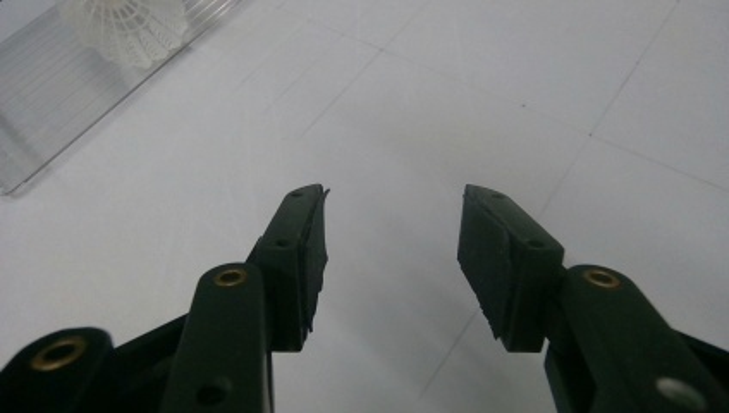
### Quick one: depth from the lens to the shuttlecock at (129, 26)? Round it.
Approx. 27 centimeters

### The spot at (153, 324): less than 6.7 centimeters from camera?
No

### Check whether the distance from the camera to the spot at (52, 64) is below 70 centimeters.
Yes

